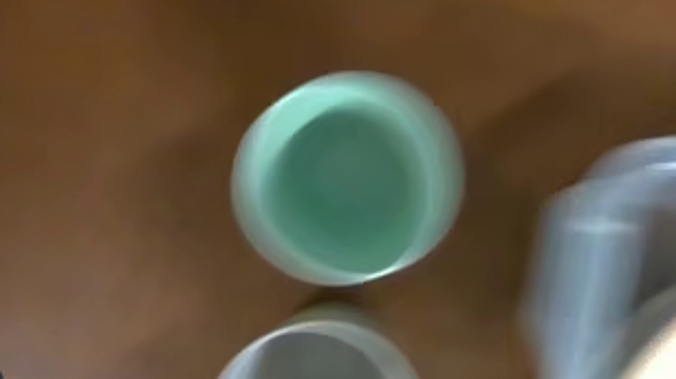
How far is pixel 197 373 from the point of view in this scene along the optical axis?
1.204ft

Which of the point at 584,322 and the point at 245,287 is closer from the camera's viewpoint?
the point at 584,322

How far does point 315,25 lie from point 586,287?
0.634ft

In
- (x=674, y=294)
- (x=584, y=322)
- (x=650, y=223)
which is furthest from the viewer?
(x=650, y=223)

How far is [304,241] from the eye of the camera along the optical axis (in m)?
0.30

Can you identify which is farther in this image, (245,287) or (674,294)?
(245,287)

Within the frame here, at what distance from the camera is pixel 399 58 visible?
0.35 meters

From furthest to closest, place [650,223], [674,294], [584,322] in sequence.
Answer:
[650,223] > [674,294] > [584,322]

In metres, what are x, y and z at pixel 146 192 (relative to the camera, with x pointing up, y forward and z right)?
(-0.001, 0.365, -0.096)

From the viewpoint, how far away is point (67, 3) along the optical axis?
0.36 meters

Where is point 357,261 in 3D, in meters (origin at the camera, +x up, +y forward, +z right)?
(-0.028, 0.288, 0.008)

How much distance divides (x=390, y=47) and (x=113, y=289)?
185 mm

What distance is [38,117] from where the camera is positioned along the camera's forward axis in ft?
1.20

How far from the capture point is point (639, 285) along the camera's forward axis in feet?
1.15

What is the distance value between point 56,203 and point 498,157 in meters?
0.22

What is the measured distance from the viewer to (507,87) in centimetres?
35.3

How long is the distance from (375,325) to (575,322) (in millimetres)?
139

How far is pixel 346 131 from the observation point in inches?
13.71

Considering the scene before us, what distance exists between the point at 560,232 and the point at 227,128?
17.4 centimetres

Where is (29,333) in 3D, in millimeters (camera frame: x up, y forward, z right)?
(-72, 371, -155)

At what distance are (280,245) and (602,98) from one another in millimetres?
181

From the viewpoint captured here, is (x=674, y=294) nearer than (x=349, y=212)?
Yes

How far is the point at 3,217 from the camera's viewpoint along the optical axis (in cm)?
37.0
